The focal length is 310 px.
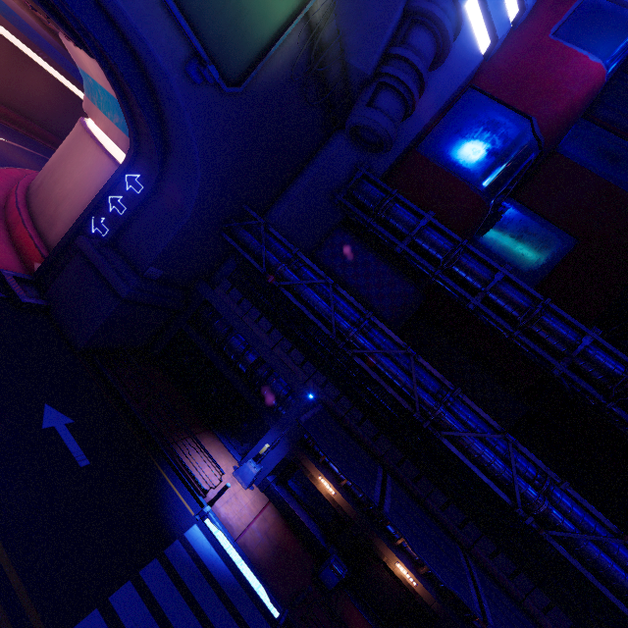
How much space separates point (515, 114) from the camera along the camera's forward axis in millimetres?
19781

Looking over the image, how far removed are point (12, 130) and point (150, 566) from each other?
164 ft

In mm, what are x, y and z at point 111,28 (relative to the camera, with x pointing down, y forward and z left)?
(-9553, 10523, 6791)

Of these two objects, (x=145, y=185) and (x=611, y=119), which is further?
(x=611, y=119)

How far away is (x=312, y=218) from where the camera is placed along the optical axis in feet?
65.2

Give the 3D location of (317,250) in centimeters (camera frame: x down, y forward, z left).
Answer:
(-421, 2088, -23)

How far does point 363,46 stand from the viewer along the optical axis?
14578 millimetres

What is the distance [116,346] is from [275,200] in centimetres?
1221

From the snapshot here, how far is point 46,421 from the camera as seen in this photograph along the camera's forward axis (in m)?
11.3

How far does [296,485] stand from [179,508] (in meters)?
6.41

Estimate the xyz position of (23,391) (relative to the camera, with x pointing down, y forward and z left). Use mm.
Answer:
(2844, 11594, 10742)

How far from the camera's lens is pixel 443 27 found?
14.5 metres

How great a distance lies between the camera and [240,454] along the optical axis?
17266 mm

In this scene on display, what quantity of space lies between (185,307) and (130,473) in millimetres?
9286

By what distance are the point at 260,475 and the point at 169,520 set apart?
5.48 metres

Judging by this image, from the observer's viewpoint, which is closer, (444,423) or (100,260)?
(444,423)

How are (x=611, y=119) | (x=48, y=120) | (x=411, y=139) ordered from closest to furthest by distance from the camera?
(x=411, y=139) < (x=611, y=119) < (x=48, y=120)

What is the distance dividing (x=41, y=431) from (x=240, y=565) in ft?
28.8

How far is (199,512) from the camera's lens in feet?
41.8

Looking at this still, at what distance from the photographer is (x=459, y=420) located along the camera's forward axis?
14109mm

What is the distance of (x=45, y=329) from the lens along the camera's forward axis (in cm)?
1492

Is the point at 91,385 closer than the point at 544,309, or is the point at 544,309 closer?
the point at 91,385

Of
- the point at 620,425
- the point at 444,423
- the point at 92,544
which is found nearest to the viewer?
the point at 92,544
